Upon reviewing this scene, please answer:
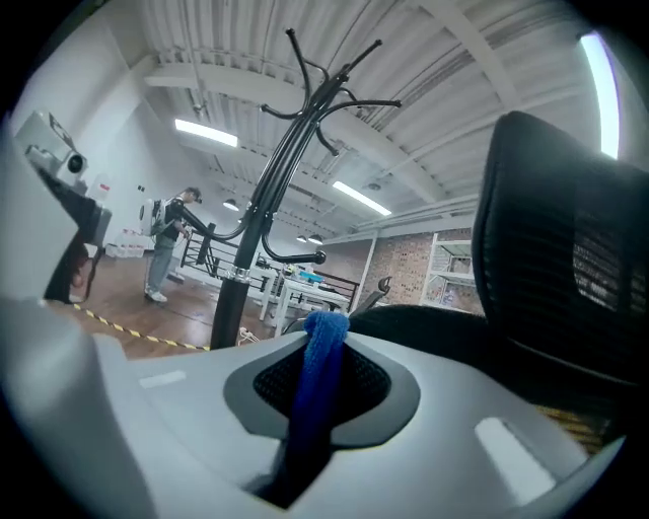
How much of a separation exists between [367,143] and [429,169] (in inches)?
46.64

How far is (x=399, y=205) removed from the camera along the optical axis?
330.5 centimetres

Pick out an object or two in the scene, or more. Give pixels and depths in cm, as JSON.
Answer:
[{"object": "blue cloth", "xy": [322, 370], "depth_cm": 7.8}, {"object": "black coat rack", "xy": [266, 218], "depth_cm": 26.3}]

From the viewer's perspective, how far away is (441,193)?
226.0 cm

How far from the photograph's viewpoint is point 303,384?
0.073m

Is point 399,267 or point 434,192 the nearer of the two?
point 434,192

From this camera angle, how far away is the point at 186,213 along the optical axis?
167 mm

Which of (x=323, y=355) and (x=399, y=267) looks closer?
(x=323, y=355)

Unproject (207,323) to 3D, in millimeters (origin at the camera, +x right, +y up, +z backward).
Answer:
(-1507, -853, -1555)

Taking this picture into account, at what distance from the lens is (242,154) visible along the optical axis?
9.650 ft

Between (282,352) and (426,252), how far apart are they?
11.146 ft

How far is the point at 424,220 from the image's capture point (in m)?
2.972

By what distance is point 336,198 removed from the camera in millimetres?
3775

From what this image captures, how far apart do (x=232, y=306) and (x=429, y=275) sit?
2.361 metres

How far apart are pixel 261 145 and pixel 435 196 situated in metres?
3.520

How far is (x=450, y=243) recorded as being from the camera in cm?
180.6

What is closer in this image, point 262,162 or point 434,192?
point 434,192

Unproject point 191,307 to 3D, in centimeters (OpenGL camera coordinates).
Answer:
(-195.9, -74.2, -172.6)
